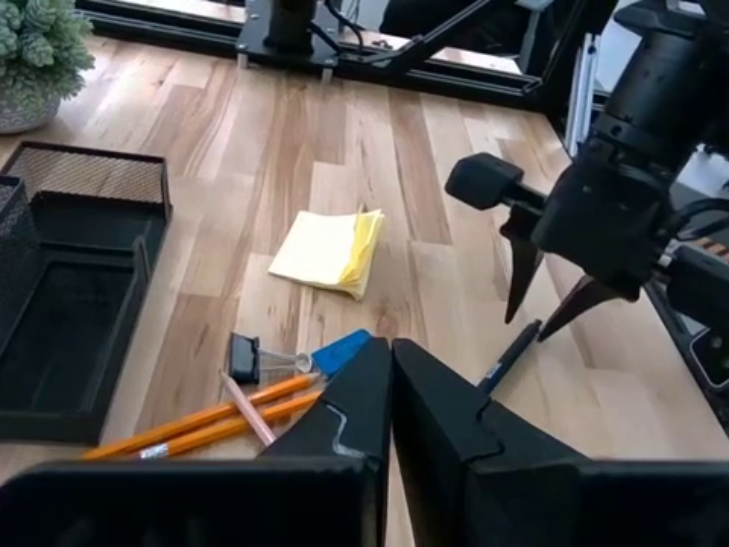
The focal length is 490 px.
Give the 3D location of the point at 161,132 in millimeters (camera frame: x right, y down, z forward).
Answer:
(-198, -137, 474)

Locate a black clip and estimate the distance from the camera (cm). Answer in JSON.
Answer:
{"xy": [246, 362], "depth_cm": 30.8}

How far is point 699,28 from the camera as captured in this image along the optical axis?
10.38 inches

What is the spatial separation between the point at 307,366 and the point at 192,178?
21.9cm

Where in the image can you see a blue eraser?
(343, 350)

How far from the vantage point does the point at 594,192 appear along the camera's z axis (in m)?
0.289

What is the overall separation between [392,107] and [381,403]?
0.574 meters

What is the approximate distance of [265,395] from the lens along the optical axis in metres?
0.295

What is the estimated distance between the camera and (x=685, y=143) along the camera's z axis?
0.912ft

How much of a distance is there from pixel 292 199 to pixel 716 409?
0.372 metres

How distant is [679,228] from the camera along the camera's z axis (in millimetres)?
268

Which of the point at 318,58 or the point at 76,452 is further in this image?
the point at 318,58

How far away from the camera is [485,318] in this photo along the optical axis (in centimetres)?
38.2

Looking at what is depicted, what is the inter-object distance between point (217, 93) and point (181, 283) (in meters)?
0.286

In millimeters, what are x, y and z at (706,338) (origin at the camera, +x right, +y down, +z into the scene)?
(261, 49, 376)

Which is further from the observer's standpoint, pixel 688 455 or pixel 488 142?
pixel 488 142

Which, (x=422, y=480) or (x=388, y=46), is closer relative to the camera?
(x=422, y=480)

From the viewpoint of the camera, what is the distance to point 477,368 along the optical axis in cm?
34.5

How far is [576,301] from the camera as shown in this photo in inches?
13.72
